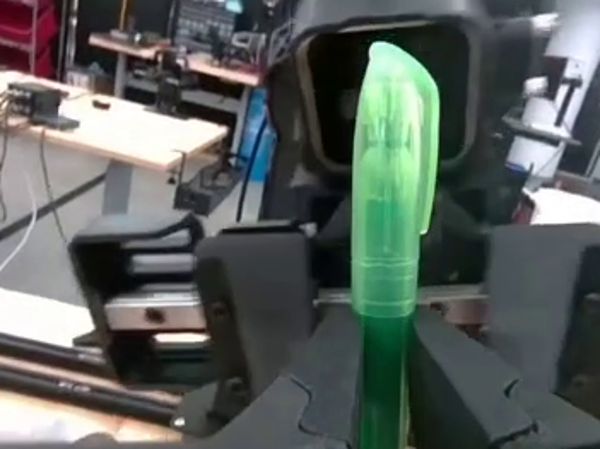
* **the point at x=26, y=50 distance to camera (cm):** 442
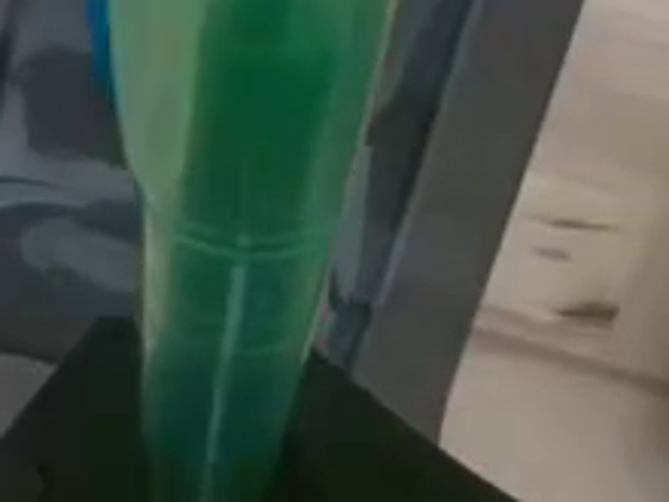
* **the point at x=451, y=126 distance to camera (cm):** 28
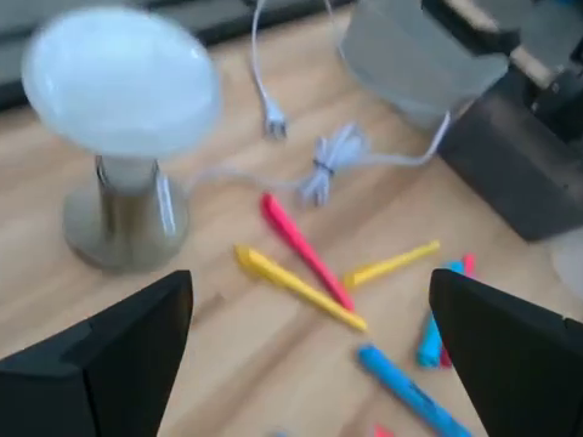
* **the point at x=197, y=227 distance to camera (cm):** 35
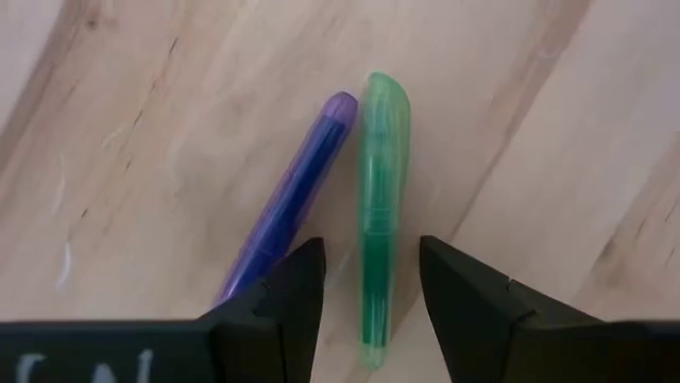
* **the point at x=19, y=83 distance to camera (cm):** 10
